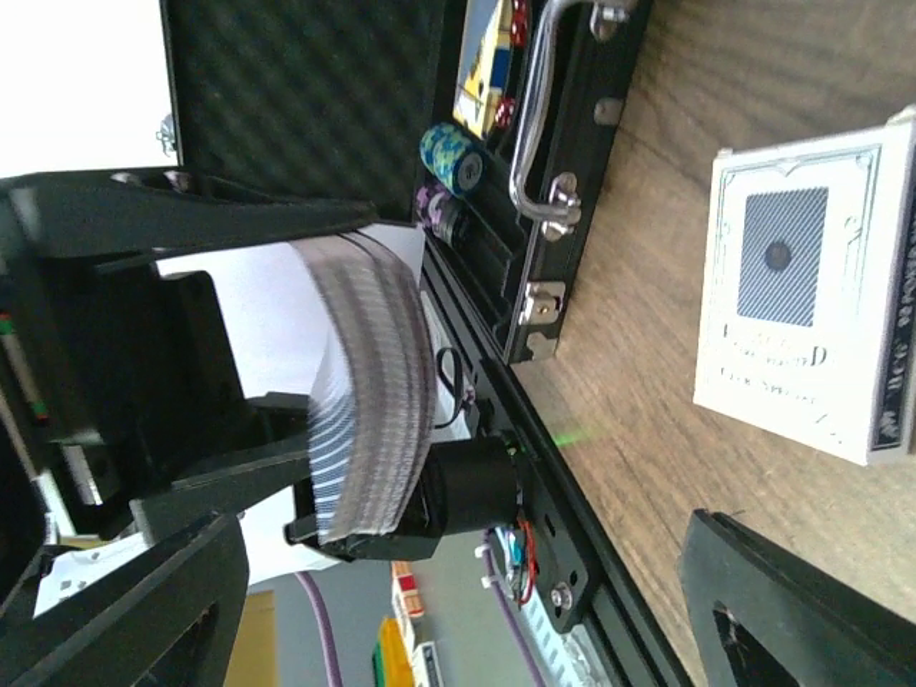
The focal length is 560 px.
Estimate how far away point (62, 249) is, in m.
0.13
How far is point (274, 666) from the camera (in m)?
2.67
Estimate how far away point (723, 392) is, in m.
0.19
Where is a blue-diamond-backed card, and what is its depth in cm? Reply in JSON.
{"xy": [809, 278], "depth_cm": 16.1}
